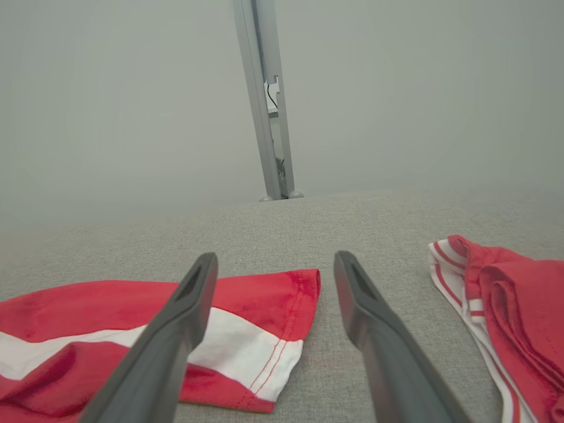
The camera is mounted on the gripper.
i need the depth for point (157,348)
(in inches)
2.5 inches
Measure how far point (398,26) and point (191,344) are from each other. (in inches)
26.2 inches
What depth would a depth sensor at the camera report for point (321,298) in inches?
8.7 inches
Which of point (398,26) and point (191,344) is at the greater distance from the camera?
point (398,26)
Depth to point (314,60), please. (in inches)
23.6 inches
